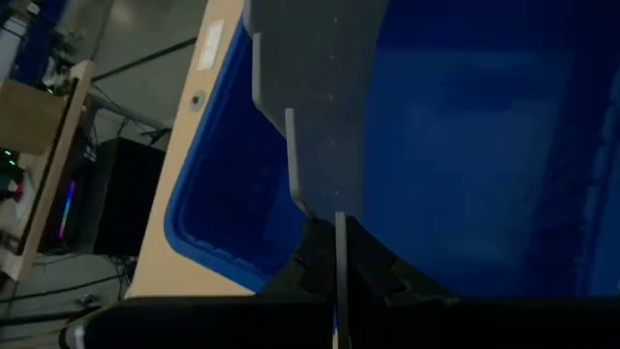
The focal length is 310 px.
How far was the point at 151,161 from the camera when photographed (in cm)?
176.8

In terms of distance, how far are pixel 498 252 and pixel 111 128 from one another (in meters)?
2.747

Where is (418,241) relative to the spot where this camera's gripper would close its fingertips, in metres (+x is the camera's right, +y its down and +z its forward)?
(0.131, 0.067, 0.306)

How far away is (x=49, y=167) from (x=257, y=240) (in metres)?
1.588

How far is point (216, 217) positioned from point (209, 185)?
0.053m

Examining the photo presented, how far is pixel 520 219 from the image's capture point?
1.214ft

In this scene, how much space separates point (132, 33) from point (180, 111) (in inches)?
121.04

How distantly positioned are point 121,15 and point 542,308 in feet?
15.614

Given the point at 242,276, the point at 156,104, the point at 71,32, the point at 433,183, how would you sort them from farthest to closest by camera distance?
the point at 71,32
the point at 156,104
the point at 433,183
the point at 242,276

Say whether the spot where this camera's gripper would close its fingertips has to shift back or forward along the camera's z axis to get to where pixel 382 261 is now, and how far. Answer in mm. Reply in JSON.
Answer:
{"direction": "back", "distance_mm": 37}

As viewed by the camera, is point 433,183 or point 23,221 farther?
point 23,221

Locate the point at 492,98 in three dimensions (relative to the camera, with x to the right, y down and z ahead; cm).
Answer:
(24.2, -10.6, 41.7)

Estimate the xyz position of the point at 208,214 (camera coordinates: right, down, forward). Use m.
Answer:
(-0.156, 0.056, 0.472)

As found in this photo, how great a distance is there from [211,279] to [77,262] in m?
2.251

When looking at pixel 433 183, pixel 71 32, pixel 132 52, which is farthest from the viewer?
pixel 71 32

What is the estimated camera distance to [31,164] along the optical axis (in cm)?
170.6

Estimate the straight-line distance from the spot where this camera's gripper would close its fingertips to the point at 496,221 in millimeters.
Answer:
349

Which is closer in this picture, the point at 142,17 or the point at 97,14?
the point at 142,17

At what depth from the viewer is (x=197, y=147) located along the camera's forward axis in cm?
44.0

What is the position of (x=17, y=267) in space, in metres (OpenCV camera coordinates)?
(-1.377, 0.420, 1.454)

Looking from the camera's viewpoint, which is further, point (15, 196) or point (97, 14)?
point (97, 14)

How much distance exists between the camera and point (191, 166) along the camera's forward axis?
0.440m

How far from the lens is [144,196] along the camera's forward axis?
67.13 inches

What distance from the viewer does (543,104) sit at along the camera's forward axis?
384 millimetres

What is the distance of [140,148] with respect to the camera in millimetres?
1732

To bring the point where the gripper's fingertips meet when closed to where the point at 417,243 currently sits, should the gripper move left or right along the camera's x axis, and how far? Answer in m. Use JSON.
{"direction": "right", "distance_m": 0.129}

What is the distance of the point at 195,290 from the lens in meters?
0.756
